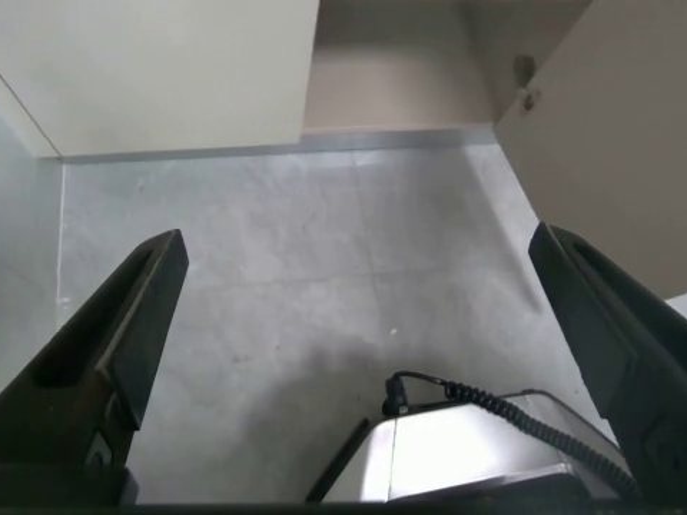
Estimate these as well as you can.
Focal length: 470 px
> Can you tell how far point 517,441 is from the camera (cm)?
61
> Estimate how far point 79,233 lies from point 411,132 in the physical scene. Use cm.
63
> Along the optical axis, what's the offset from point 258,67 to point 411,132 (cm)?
22
